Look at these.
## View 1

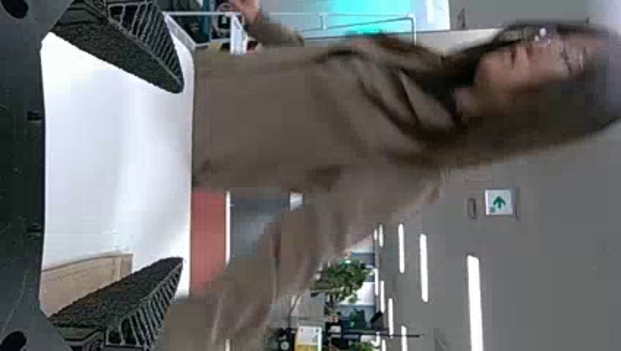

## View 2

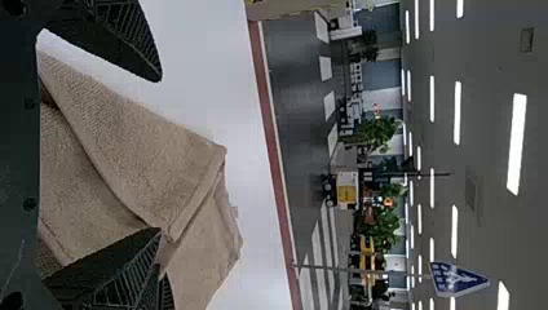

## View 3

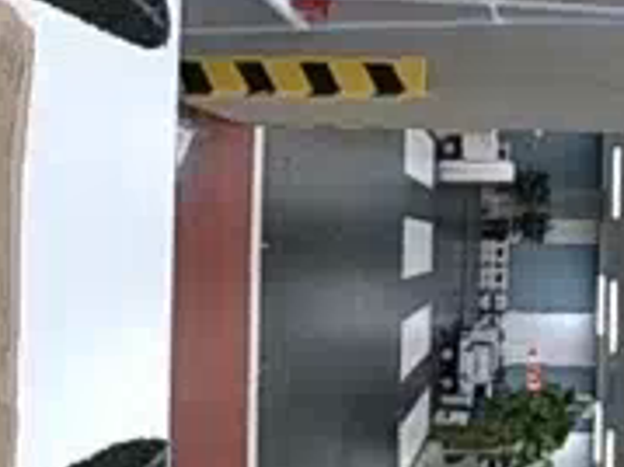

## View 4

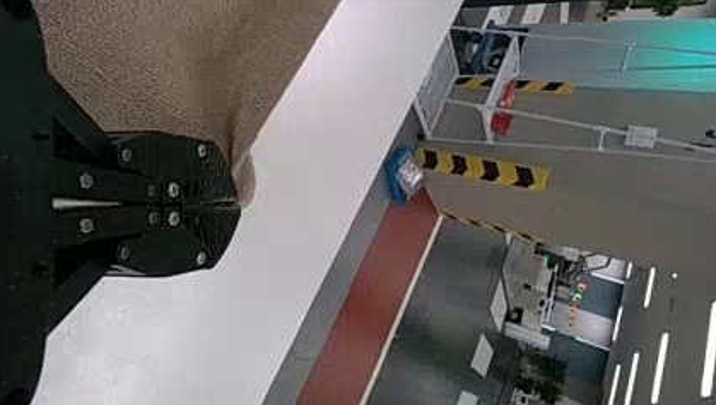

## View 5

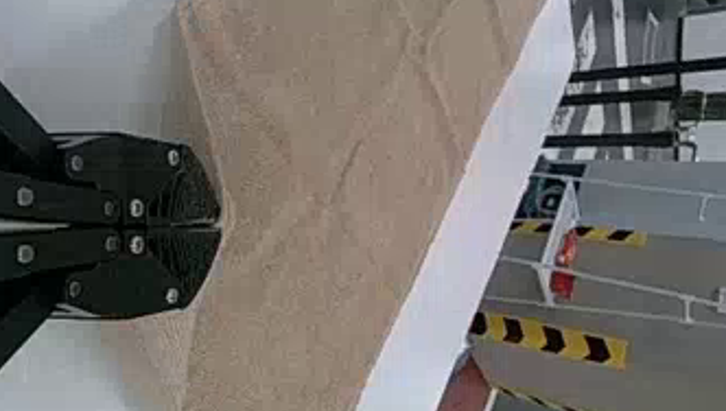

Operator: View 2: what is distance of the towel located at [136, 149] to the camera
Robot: The camera's distance to the towel located at [136, 149] comes out to 0.252 metres.
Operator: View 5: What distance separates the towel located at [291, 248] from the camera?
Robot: The camera's distance to the towel located at [291, 248] comes out to 0.353 metres.
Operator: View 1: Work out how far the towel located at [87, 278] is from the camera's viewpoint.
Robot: From the lens, the towel located at [87, 278] is about 0.368 metres away.
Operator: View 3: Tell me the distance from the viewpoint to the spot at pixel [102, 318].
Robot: The camera depth at the spot at pixel [102, 318] is 0.564 metres.
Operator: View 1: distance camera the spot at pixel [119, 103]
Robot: The camera depth at the spot at pixel [119, 103] is 0.434 metres.
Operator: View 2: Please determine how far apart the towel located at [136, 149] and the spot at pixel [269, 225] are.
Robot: Measured point to point, the towel located at [136, 149] and the spot at pixel [269, 225] are 0.371 metres apart.
